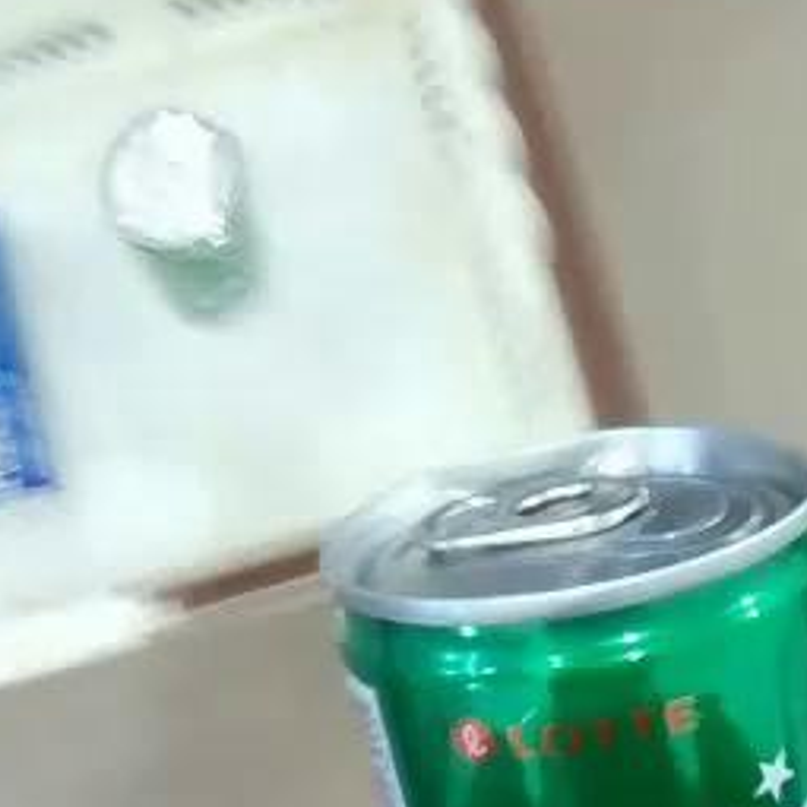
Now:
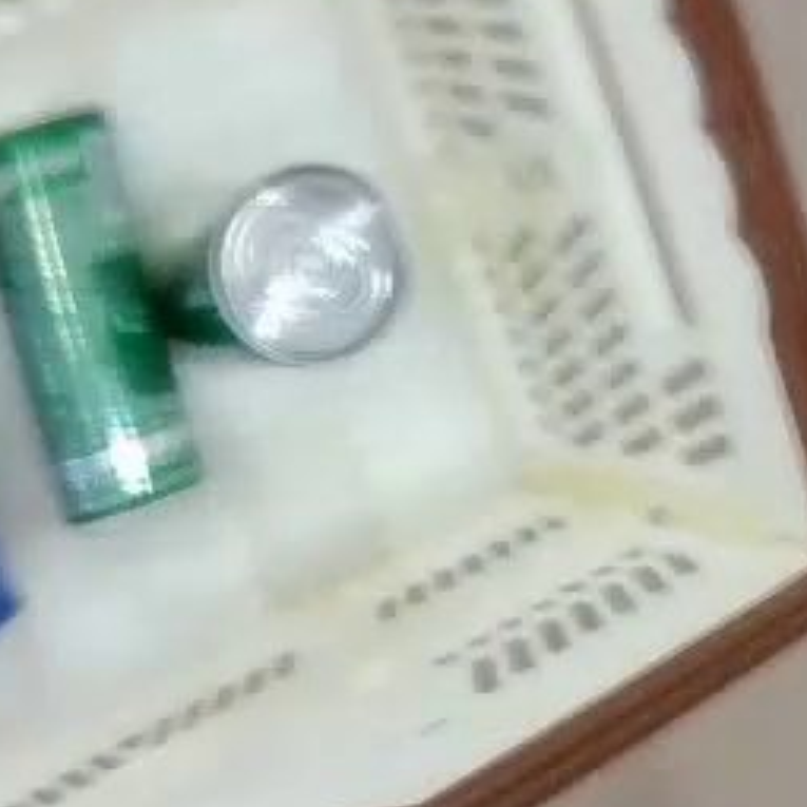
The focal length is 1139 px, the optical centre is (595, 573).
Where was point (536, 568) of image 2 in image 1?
hidden
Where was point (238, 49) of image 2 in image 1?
[295, 104]
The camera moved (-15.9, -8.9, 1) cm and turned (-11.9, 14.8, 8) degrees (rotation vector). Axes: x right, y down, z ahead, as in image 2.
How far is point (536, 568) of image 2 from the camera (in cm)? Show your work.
Match in image 1: hidden, so can't triangulate
Depth by eye ≈ 37.7 cm
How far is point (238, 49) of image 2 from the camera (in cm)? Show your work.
Match in image 1: (295, 104)
Lens distortion: too large to triangulate
Depth by eye ≈ 37.2 cm
